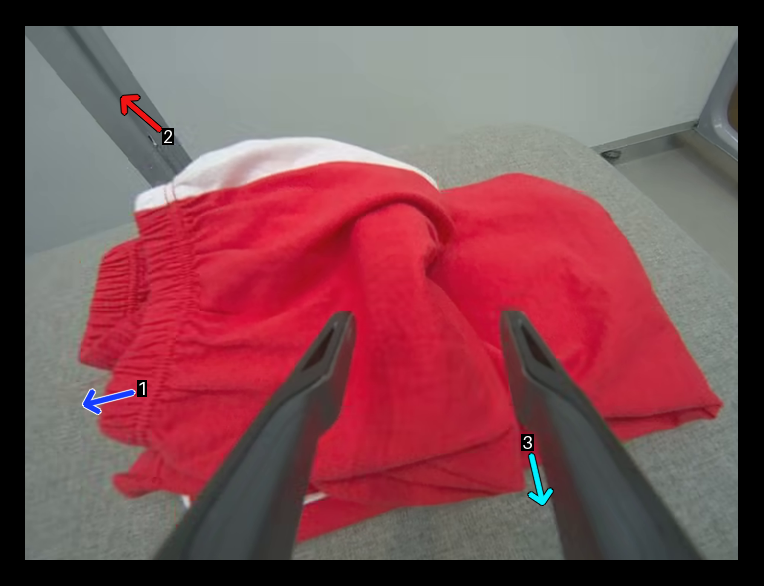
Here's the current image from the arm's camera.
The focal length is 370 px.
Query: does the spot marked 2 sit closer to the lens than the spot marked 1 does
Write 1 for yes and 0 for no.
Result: 0
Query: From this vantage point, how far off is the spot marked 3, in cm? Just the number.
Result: 12.9
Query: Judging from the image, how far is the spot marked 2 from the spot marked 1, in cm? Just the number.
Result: 46.0
